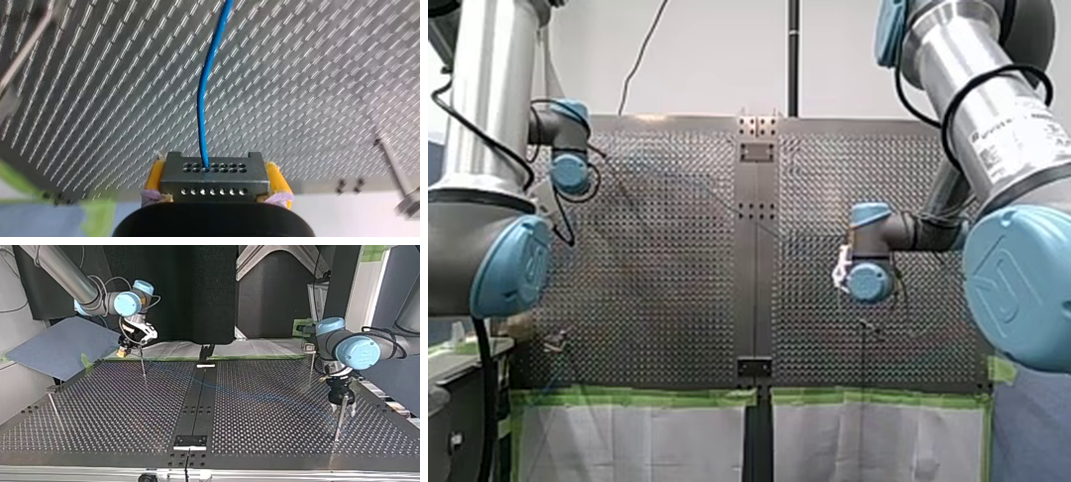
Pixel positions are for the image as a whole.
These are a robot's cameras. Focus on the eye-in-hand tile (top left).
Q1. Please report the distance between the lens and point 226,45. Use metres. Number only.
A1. 0.284

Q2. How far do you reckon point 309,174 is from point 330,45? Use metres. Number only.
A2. 0.247

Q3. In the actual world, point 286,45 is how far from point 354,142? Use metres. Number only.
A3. 0.199

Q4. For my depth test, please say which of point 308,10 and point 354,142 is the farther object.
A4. point 354,142

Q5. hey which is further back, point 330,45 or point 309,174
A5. point 309,174

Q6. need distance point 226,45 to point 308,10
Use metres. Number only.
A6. 0.077

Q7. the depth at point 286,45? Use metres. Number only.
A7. 0.283

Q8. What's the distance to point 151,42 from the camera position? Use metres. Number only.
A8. 0.284

